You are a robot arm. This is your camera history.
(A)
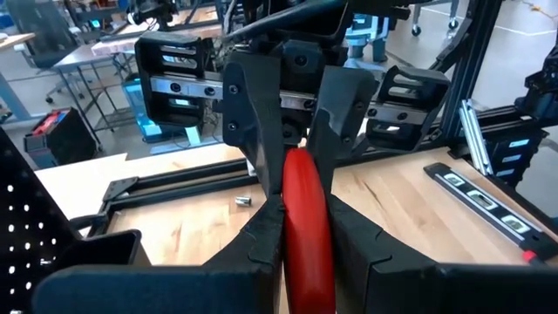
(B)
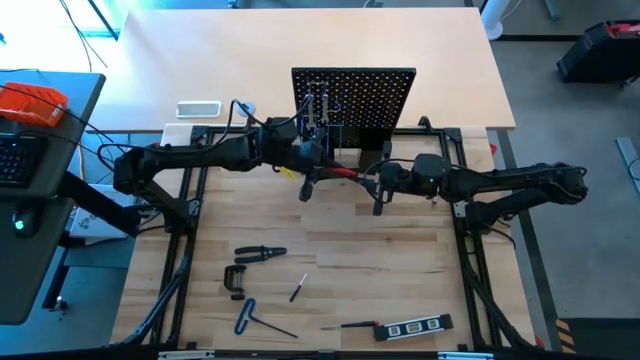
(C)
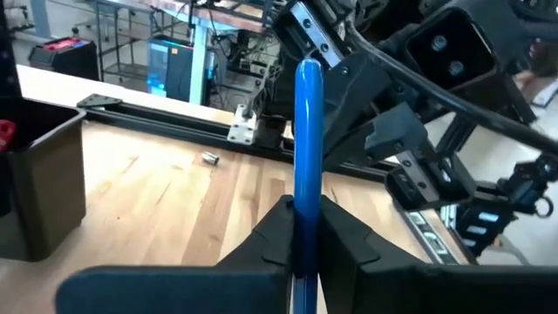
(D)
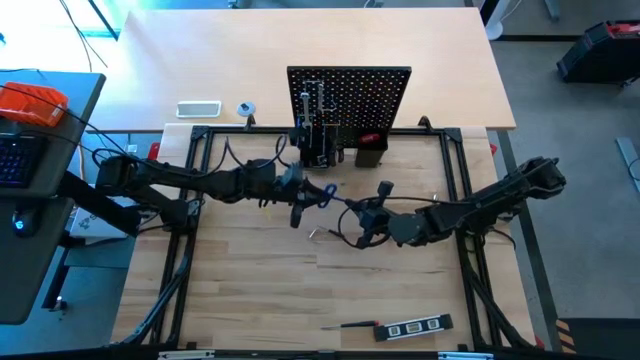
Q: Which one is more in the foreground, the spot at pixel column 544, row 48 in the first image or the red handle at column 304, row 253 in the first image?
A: red handle at column 304, row 253 in the first image
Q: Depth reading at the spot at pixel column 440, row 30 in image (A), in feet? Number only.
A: 12.3
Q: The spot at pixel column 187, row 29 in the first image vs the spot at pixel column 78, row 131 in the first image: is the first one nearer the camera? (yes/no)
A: Yes
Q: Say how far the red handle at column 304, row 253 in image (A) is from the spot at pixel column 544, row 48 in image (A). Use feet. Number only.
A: 14.0
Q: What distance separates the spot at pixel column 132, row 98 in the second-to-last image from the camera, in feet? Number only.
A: 2.1
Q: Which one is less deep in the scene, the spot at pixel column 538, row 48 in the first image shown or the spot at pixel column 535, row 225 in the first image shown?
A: spot at pixel column 535, row 225 in the first image shown
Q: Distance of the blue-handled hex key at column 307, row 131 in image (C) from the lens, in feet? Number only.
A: 0.3
